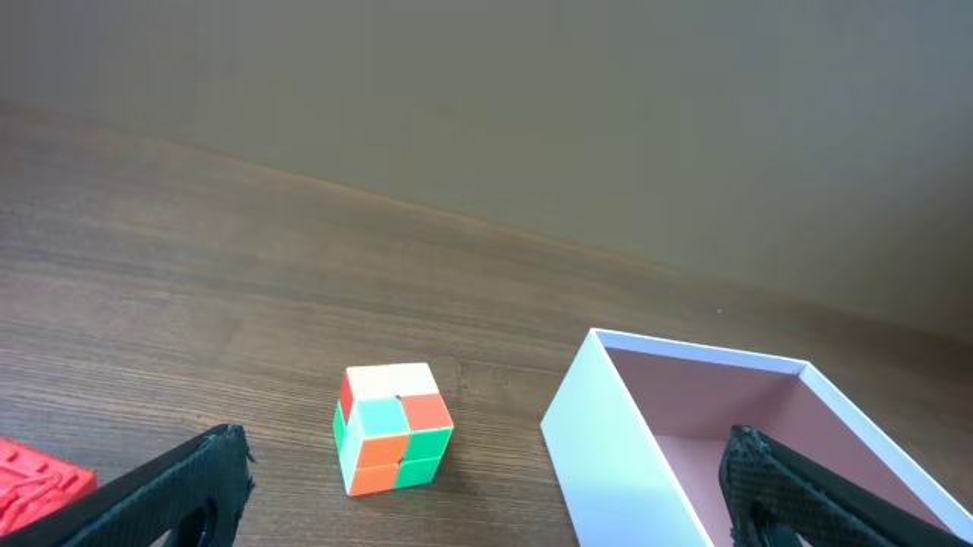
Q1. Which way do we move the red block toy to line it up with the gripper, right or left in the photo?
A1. right

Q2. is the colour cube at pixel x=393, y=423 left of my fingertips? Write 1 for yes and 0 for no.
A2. 1

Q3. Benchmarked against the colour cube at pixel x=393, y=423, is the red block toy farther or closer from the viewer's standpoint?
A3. closer

